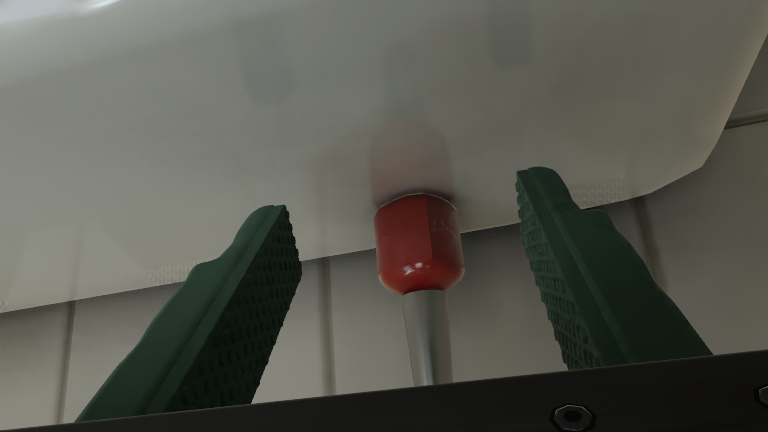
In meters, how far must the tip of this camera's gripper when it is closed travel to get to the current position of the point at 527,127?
0.048

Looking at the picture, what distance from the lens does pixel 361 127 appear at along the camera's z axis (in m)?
0.182

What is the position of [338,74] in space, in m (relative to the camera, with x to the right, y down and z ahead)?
(-0.012, -0.036, 0.157)

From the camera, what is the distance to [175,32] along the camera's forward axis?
137 millimetres

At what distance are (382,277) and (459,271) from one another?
0.028m

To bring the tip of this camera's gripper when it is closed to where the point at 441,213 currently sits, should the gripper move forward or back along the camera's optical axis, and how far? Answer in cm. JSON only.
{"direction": "forward", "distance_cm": 4.1}

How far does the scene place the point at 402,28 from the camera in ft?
0.467

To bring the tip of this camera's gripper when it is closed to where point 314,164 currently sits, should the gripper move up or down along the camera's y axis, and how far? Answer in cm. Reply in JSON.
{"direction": "up", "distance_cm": 1.9}

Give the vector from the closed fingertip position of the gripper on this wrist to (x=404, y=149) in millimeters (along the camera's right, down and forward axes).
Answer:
(0, -24, 11)

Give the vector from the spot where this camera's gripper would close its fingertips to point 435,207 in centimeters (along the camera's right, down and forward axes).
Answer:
(1.3, -0.6, 4.0)

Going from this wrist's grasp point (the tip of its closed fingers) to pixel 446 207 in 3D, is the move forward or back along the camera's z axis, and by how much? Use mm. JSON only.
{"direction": "forward", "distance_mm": 45}

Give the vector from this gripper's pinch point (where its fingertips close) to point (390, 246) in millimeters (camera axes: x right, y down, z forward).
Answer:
(-4, 9, 39)

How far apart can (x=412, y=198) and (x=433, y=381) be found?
0.065 metres

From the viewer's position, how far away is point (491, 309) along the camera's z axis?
282mm

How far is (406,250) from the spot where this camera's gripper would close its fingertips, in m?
0.035

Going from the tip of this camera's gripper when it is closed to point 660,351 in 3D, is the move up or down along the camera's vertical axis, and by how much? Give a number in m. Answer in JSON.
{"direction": "down", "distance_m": 0.017}

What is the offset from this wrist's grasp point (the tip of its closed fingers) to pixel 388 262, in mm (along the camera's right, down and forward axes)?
(-5, 14, 38)

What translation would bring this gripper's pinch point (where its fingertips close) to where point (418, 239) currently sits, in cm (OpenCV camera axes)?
(0.6, 0.6, 3.4)

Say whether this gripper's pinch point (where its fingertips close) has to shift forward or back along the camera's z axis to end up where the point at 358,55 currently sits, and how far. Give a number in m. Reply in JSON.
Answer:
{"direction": "back", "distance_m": 0.035}
